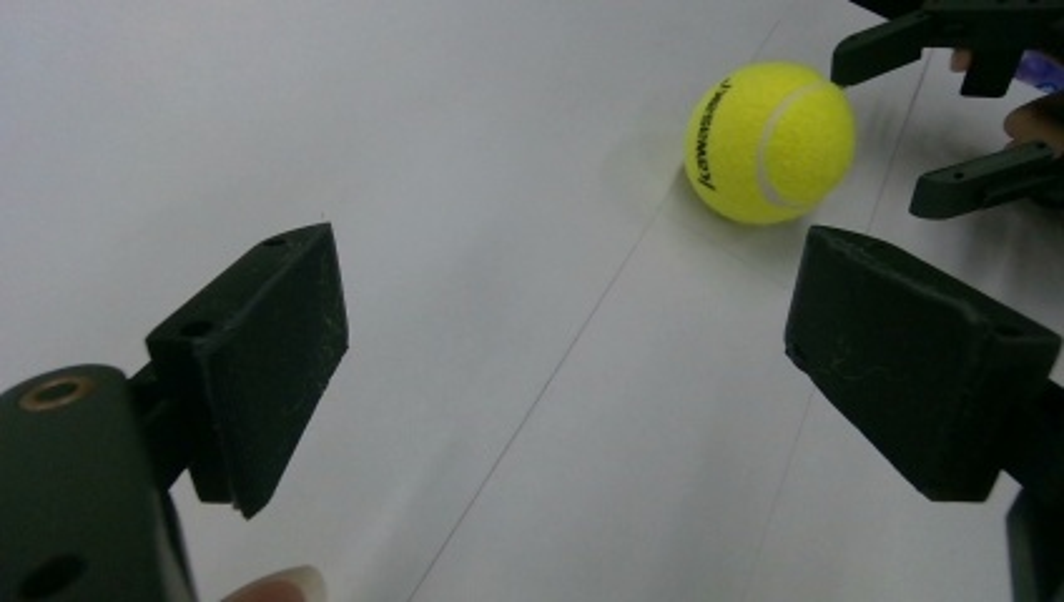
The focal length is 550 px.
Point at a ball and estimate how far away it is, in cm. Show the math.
Location: (769, 141)
Opposite edges: (686, 142), (854, 142)
Size in the image = 854 − 686 = 168 px
Physical size ≈ 6.4 cm
Depth = focal length × physical size ÷ size in the image = 550 × 6.4 ÷ 168 = 21.0 cm
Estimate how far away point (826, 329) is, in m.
0.088
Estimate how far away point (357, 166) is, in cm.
23.1
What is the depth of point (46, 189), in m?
0.203
